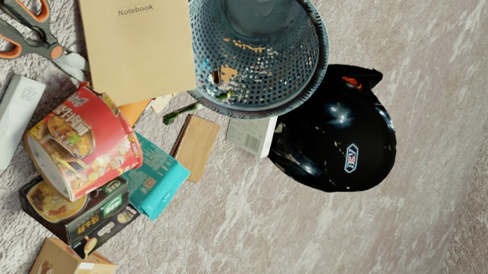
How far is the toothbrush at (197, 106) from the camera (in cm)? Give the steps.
Edge pixels: (162, 121), (233, 92)
Physical size parallel to the image plane: about 13.1 cm
Size in the image = sqrt((233 - 162)^2 + (121 - 92)^2) = 77 px
Focal length: about 730 px
Depth = focal length * physical size / size in the image = 730 * 13.1 / 77 = 124.2 cm
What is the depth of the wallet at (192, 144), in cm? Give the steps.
Edge pixels: (210, 121), (187, 181)
Physical size parallel to the image plane: about 11.3 cm
Size in the image = sqrt((210 - 187)^2 + (181 - 121)^2) = 64 px
Depth = focal length * physical size / size in the image = 730 * 11.3 / 64 = 128.9 cm
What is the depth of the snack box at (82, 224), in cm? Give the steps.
Edge pixels: (25, 212), (139, 212)
Physical size parallel to the image plane: about 15.8 cm
Size in the image = 139 - 25 = 114 px
Depth = focal length * physical size / size in the image = 730 * 15.8 / 114 = 101.2 cm
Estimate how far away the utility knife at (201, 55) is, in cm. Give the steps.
Edge pixels: (199, 8), (206, 93)
Physical size parallel to the image plane: about 13.9 cm
Size in the image = sqrt((206 - 199)^2 + (93 - 8)^2) = 85 px
Depth = focal length * physical size / size in the image = 730 * 13.9 / 85 = 119.4 cm
